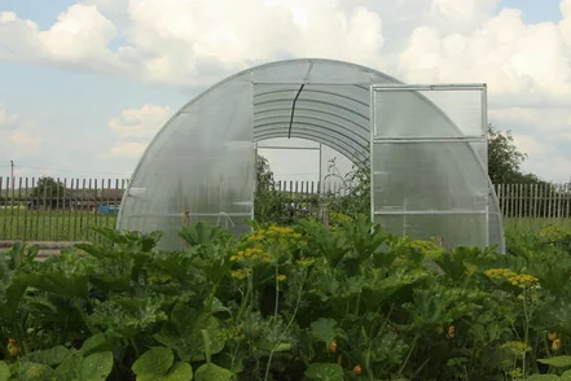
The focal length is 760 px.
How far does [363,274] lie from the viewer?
11.1ft

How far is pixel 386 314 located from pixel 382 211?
542 cm

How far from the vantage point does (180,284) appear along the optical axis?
3269mm

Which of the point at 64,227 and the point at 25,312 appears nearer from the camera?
the point at 25,312

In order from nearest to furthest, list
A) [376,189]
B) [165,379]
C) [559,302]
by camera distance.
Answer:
[165,379] → [559,302] → [376,189]

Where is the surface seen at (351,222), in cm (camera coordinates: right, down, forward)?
(36, 17, 409)

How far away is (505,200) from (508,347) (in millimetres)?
12714

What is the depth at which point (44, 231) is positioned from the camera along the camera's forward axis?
14828 millimetres

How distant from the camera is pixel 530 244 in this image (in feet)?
13.4

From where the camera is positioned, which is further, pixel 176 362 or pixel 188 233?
pixel 188 233

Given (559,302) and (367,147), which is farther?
(367,147)

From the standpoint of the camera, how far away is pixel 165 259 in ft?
10.2

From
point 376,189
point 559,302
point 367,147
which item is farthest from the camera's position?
point 367,147

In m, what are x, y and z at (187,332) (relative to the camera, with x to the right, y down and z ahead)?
(-0.39, 0.56, 3.04)

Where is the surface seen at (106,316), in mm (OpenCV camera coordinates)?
(-687, 486, 2955)

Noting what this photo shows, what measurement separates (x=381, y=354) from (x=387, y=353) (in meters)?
0.03

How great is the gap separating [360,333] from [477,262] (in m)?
0.84

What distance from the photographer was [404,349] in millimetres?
3133

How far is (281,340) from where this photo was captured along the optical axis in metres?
3.05

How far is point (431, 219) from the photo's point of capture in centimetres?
896

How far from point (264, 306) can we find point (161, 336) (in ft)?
2.16

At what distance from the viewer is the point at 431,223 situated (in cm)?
896

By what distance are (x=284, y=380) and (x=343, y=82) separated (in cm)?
658
